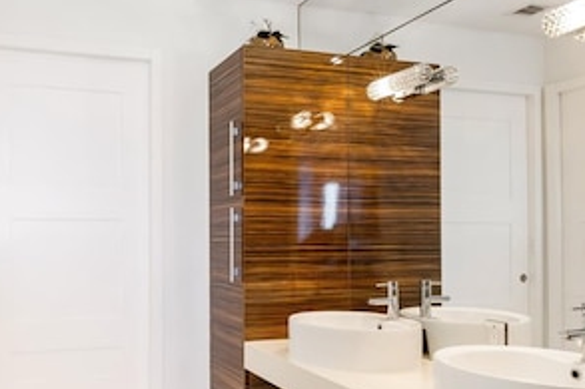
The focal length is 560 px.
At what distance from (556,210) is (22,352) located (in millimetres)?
2253

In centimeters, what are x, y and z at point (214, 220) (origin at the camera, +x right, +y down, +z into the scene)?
(-41, 14, 281)

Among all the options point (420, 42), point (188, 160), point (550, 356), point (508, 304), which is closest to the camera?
point (550, 356)

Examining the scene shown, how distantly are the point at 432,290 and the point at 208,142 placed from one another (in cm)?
130

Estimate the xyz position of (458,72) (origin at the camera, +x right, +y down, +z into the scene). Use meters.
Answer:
(0.57, -0.43, 2.24)

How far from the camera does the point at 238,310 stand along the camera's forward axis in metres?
2.52

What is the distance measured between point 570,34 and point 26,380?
2520 millimetres

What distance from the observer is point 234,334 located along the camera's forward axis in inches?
101

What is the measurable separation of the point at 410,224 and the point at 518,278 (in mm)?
569

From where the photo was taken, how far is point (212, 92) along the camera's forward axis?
2.88 metres

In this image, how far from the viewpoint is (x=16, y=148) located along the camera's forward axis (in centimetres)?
250

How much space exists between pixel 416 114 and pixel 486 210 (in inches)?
20.9

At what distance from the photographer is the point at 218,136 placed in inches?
110

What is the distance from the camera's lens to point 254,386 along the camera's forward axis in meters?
2.46

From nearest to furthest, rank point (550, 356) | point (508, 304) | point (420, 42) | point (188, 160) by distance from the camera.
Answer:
point (550, 356) < point (508, 304) < point (420, 42) < point (188, 160)

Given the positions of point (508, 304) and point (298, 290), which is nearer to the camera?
point (508, 304)

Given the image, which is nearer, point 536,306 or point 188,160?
point 536,306

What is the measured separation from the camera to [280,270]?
2.56m

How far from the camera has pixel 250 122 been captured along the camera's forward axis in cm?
256

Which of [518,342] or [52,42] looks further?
[52,42]

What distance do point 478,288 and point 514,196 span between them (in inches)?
13.9

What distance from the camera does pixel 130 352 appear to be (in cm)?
272

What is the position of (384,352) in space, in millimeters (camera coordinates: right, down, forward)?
(299, 553, 2015)
